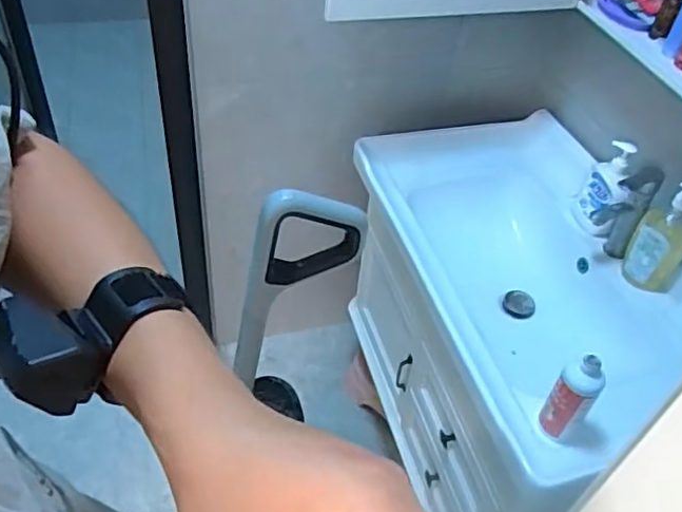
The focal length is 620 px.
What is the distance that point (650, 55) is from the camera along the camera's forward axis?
1.092 m

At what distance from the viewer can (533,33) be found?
128.2cm

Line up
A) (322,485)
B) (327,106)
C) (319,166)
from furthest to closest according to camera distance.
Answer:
(319,166)
(327,106)
(322,485)

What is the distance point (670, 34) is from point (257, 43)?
0.822 metres

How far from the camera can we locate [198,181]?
1694 millimetres

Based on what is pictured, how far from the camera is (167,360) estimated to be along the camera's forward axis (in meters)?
0.288

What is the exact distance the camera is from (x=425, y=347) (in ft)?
4.300

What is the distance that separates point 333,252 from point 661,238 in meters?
0.679

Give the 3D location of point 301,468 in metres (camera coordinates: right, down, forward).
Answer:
(-0.015, 0.080, 0.234)

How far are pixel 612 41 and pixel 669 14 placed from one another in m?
0.142

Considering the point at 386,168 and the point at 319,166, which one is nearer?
the point at 386,168

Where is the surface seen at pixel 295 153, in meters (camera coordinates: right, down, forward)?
(-0.128, -0.290, 1.752)

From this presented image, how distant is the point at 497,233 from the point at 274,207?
78.2 centimetres

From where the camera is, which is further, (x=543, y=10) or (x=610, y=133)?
(x=610, y=133)

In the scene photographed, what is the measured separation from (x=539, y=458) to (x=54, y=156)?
2.561 feet

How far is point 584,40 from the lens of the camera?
1.250 meters

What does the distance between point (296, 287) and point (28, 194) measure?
1758mm

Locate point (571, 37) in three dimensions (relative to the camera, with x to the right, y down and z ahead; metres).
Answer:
(0.472, -0.446, 1.260)

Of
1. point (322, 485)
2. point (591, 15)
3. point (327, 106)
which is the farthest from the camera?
point (327, 106)

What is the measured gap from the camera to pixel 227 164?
161.2cm

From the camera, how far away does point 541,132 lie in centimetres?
149.8

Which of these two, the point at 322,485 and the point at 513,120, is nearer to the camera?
the point at 322,485

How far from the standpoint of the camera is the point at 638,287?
47.31 inches
